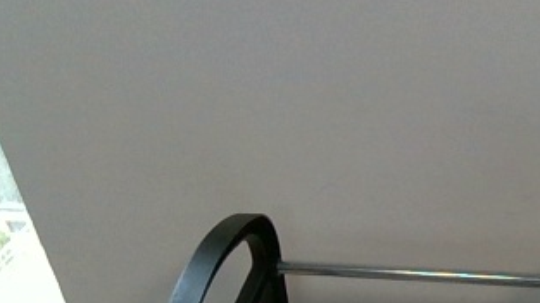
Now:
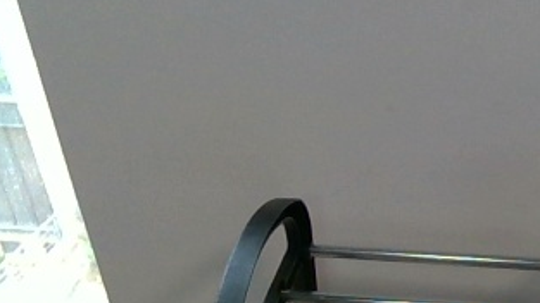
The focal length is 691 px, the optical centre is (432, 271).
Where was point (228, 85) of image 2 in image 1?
[184, 86]
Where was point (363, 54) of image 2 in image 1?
[331, 50]
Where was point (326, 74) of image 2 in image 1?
[292, 74]
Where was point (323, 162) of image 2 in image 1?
[292, 169]
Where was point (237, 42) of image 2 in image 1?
[190, 39]
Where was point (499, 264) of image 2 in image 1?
[487, 278]
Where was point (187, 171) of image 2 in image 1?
[144, 180]
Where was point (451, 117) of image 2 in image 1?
[431, 119]
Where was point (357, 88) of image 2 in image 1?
[327, 88]
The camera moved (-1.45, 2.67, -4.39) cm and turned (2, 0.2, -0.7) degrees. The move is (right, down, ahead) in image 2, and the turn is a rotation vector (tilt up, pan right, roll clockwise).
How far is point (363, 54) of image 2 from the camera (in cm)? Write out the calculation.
Match in image 1: (331, 50)
Lens distortion: small
Corrected for the turn = (331, 50) rotated by (-2, -0.2, 0.7) degrees = (332, 75)
Disparity in x = 332 - 363 = -31 px
Pixels from centre = 332 - 432 = -100 px
Depth = (focal length × move right - pixels from centre × move ahead) / disparity = (691 × (-1.45) - (-100) × (-4.39)) / (-31) = (-1001.95 - 439) / (-31) = -1440.95 / (-31) = 46.5 cm
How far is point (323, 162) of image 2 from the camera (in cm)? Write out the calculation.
Match in image 1: (292, 169)
Lens distortion: small
Corrected for the turn = (292, 169) rotated by (-2, -0.2, 0.7) degrees = (291, 192)
Disparity in x = 291 - 323 = -32 px
Pixels from centre = 291 - 432 = -141 px
Depth = (focal length × move right - pixels from centre × move ahead) / disparity = (691 × (-1.45) - (-141) × (-4.39)) / (-32) = (-1001.95 - 618.99) / (-32) = -1620.94 / (-32) = 50.7 cm
